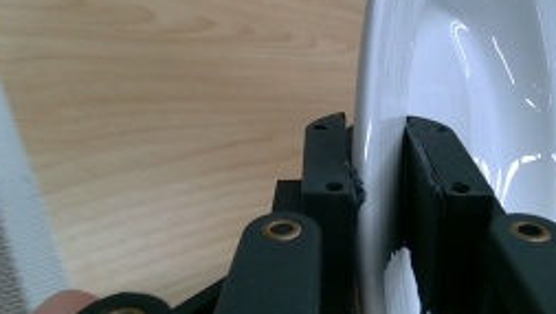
Along the viewing direction, how far away is the point at 359,18 (centimeters)? Digits only.
Answer:
52.4
Which of these is closer to the viewer: the point at 119,121 or the point at 139,264?
Answer:
point at 139,264
What's the depth to the point at 438,146 (centimeters)? Digits only.
Answer:
9.1
depth of the point at 1,236
[centimeters] Digits only.
Answer:
17.7
From the camera, how far is the point at 398,207 (centimeters)? Digits only.
Answer:
9.6
How far into the scene is the point at 352,238, counting from the camera (centimeters)? Digits only.
Answer:
8.1
